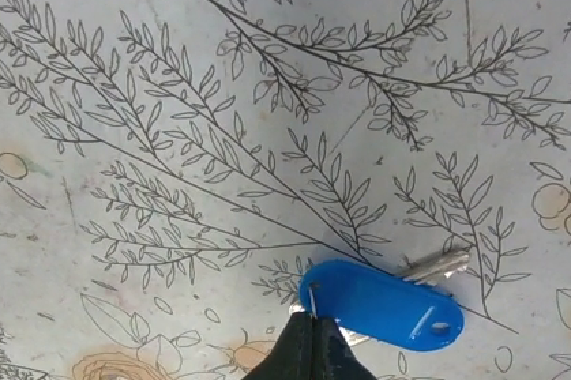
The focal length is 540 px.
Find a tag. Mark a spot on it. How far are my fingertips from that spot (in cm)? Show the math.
Where the fingertips would meet: pixel (314, 324), depth ≈ 14.9 cm
Tag: pixel (404, 313), depth ≈ 14.8 cm
Forward = object depth − fingertip depth = 14.8 − 14.9 = -0.1 cm
Right of the fingertips ≈ 2.5 cm
Down from the fingertips ≈ -0.3 cm
Total distance = √(forward² + right² + down²) = √((-0.1)² + 2.5² + (-0.3)²) = 2.5 cm
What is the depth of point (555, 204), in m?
0.130
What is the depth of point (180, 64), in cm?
12.1
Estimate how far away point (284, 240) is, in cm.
14.5
